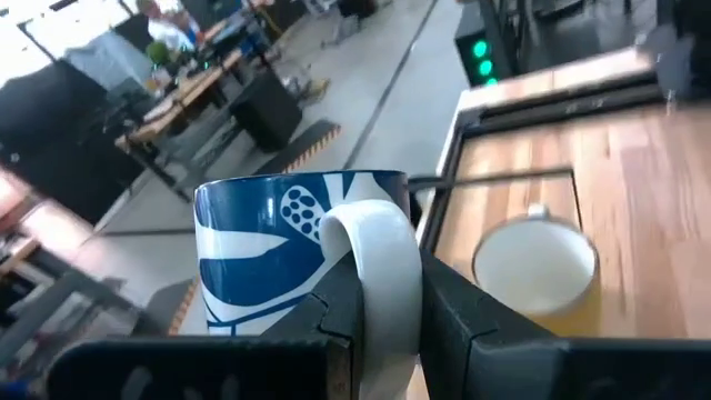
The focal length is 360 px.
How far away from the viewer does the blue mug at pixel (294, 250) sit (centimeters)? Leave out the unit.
10.4
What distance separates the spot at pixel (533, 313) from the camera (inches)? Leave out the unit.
10.1
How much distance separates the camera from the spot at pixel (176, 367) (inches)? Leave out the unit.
1.3
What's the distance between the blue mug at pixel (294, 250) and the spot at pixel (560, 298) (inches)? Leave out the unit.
9.0
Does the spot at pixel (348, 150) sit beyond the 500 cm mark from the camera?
no
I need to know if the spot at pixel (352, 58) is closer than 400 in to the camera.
yes
